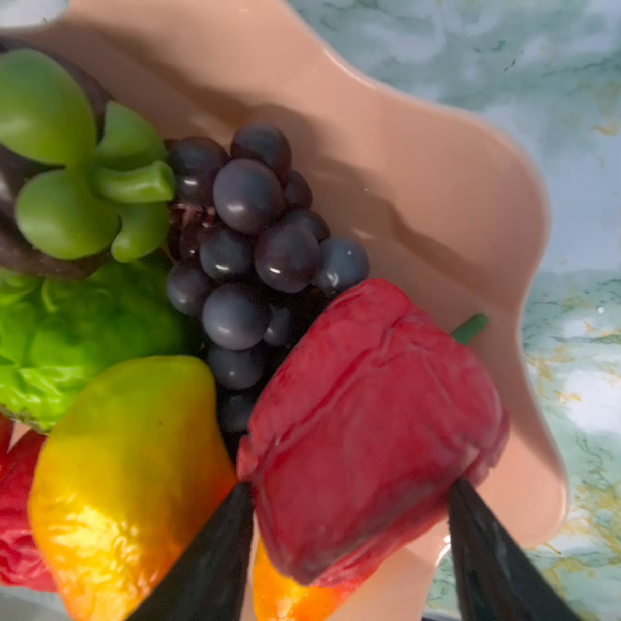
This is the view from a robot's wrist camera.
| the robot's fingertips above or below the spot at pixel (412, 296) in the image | below |
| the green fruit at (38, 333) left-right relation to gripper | left |
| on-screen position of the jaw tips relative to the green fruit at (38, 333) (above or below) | below |
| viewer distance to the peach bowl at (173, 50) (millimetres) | 92 |
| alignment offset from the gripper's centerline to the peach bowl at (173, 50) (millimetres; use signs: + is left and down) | (45, -102) |
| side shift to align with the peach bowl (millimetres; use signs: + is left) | 45 |
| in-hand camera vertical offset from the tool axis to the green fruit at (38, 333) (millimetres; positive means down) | -35 |
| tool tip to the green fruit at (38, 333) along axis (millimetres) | 26 |
